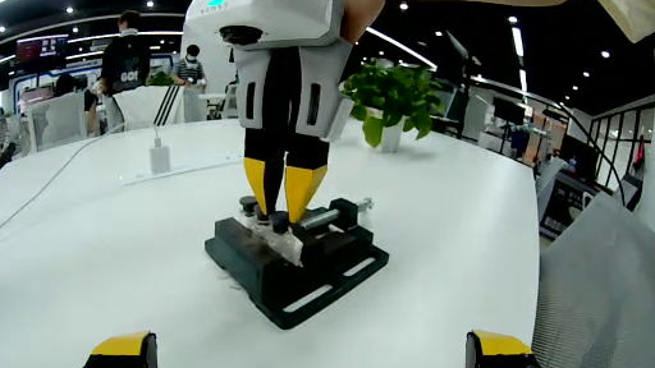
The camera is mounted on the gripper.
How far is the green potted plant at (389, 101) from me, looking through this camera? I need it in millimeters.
approx. 698 mm
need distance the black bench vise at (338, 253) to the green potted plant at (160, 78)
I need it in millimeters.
approx. 3182 mm
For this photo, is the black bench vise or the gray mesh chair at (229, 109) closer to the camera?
the black bench vise
